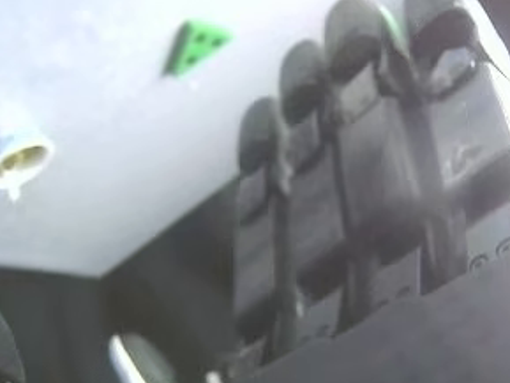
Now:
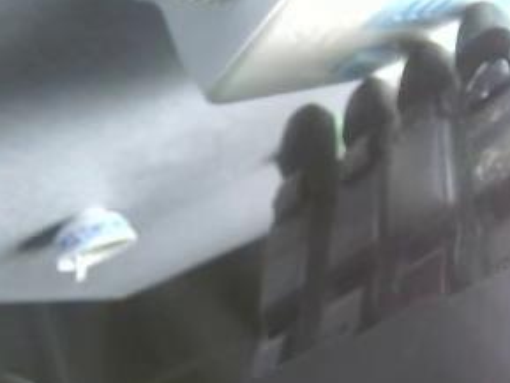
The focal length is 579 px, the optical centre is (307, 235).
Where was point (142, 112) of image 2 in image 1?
out of view
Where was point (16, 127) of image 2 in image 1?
out of view
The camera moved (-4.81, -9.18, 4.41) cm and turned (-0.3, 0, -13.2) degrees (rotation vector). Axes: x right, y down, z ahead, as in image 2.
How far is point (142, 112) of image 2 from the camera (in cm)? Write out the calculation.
Same point in image 1: out of view, so can't triangulate
Estimated depth: about 21.1 cm
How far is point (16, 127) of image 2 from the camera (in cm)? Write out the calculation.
Same point in image 1: out of view, so can't triangulate
Estimated depth: about 17.9 cm
